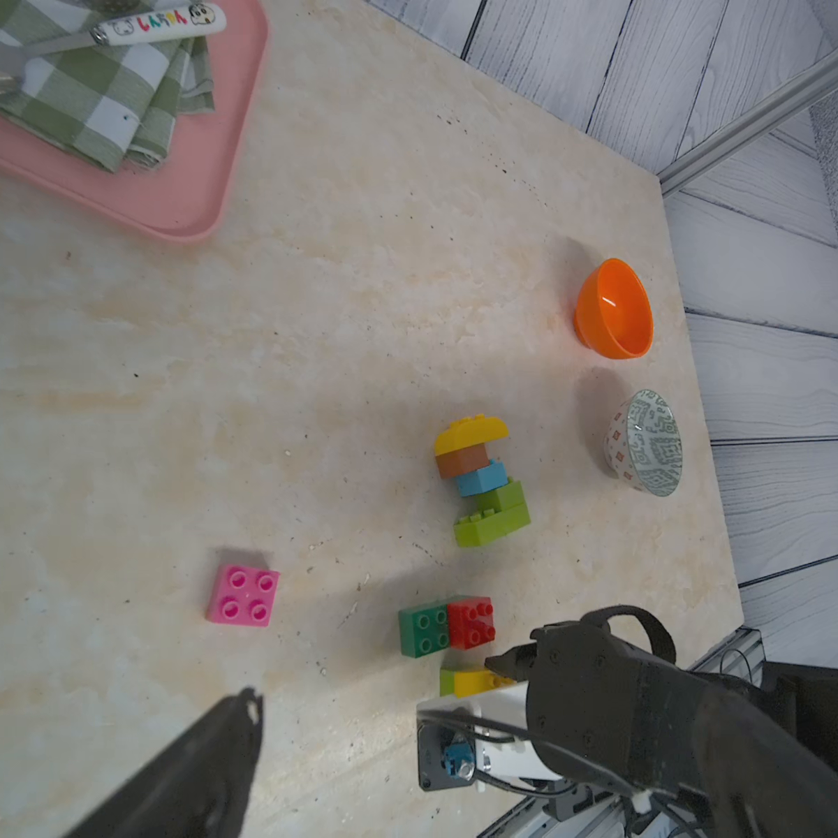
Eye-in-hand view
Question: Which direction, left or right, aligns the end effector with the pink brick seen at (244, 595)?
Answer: Left.

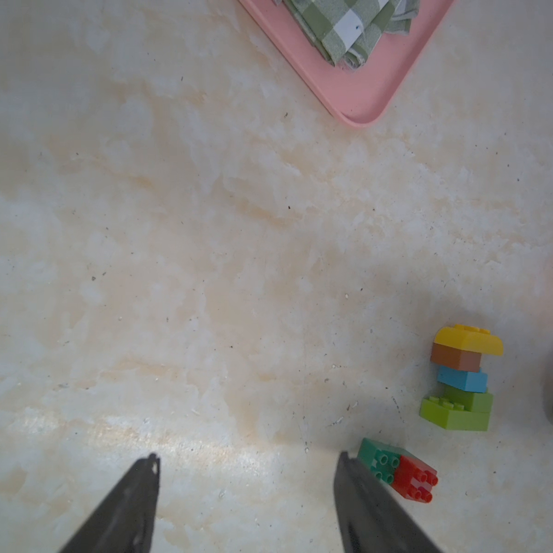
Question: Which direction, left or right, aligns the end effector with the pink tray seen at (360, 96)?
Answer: Right.

